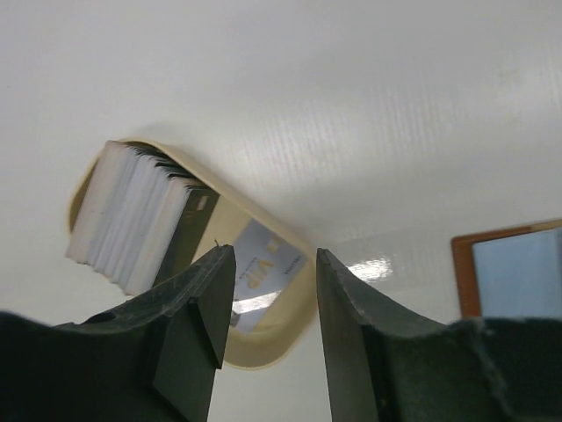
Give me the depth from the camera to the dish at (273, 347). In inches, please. around 10.4 in
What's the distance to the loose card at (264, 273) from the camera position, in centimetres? around 27.9 cm
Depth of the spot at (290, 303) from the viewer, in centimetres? around 28.0 cm
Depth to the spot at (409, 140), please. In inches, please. around 10.3 in
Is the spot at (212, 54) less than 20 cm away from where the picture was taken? nope
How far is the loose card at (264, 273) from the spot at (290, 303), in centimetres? around 3.2 cm
